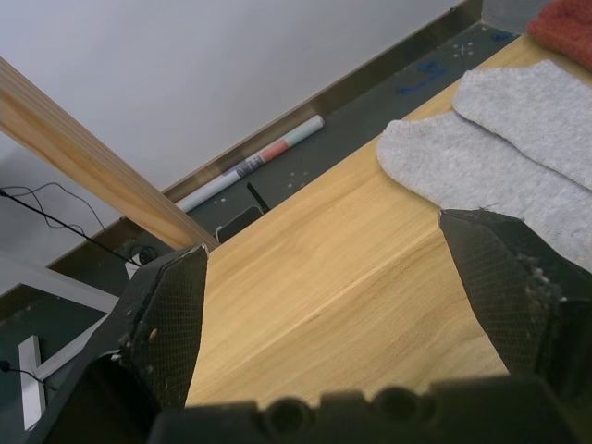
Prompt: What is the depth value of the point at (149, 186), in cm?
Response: 27.5

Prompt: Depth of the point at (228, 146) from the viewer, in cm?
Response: 110.7

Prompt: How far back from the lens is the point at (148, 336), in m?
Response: 0.067

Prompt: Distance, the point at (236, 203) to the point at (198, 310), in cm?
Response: 107.2

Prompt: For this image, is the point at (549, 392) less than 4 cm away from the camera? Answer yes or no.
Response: No.

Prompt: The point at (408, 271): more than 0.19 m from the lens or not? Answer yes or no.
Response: Yes.

